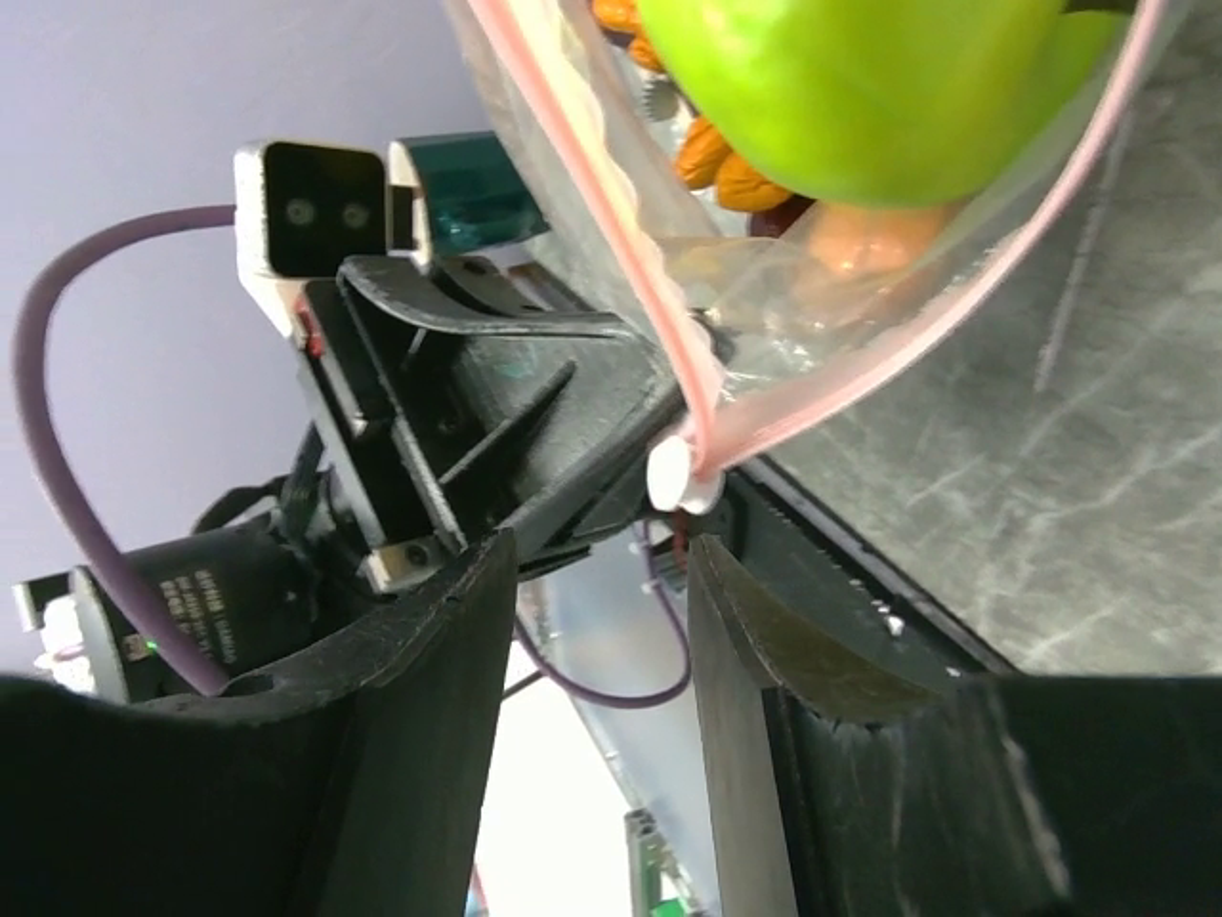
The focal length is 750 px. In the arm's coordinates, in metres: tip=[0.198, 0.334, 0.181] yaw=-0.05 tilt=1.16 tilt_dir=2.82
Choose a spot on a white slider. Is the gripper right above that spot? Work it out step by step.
White slider: at (673, 478)
Going straight down, the gripper lands at: (1162, 373)
Error right in the image: about -0.006 m
Error up in the image: about 0.007 m (as if seen from straight overhead; perspective puts the point's pixel below the landing spot)
Image right, in the arm's axes = (cos(yaw), sin(yaw)) = (cos(-0.05), sin(-0.05)) = (0.999, -0.050)
Image up, in the arm's axes = (-sin(yaw), cos(yaw)) = (0.050, 0.999)
Move = error right * image right + error up * image up = -0.006 * (0.999, -0.050) + 0.007 * (0.050, 0.999) = (-0.006, 0.007) m
New position = tip + move = (0.198, 0.334) + (-0.006, 0.007) = (0.192, 0.341) m
Distance to move = sqrt((-0.006)^2 + 0.007^2) = 0.009 m
Lined up (within 0.02 m)? 0.009 < 0.02, so yes
